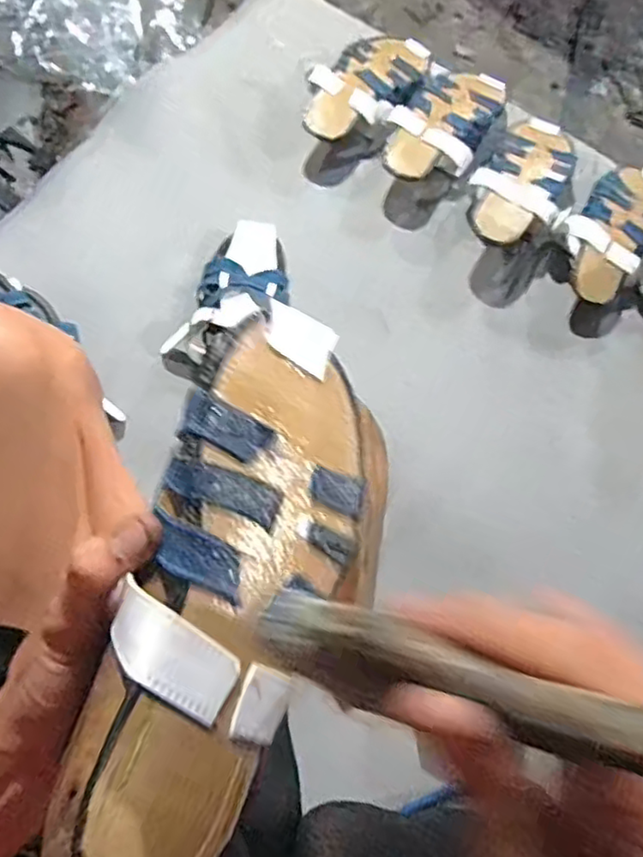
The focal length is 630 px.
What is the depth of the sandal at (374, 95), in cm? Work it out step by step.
Edge pixels: (303, 127), (427, 49)
Real size ≈ 19.0 cm
Size in the image = √((427 - 303)² + (127 - 49)²) = 146 px
Distance from the camera = focal length × real size / size in the image = 630 × 19.0 / 146 = 82.0 cm
